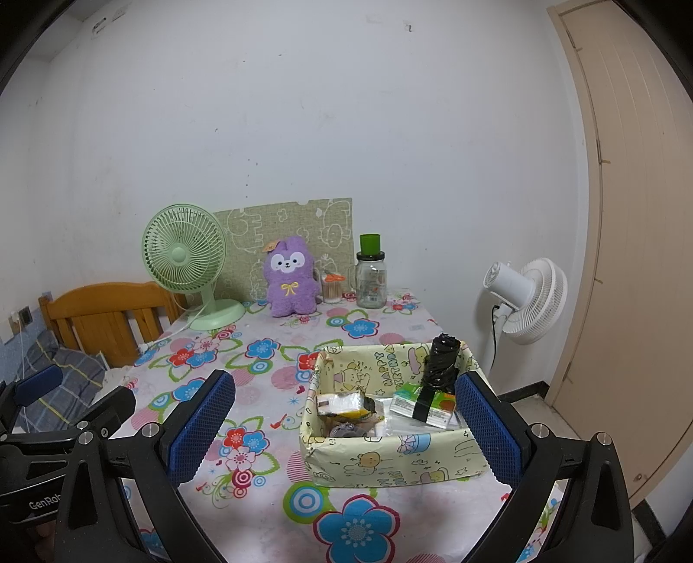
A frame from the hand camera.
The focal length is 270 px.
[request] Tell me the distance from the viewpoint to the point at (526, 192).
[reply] 0.746 metres.
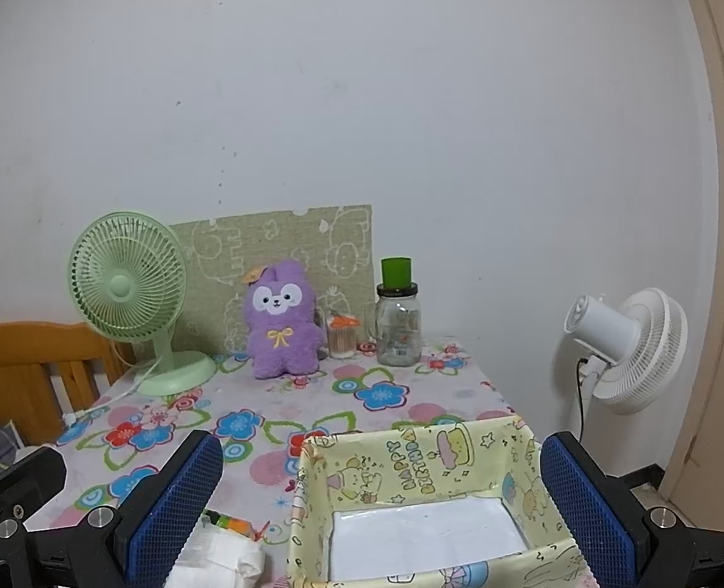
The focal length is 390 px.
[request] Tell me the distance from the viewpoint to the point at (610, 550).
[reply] 0.055 metres.
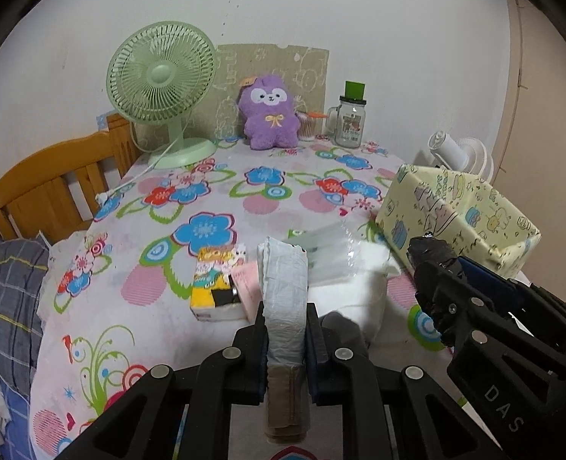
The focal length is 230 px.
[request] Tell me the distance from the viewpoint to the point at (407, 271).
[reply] 0.245 metres.
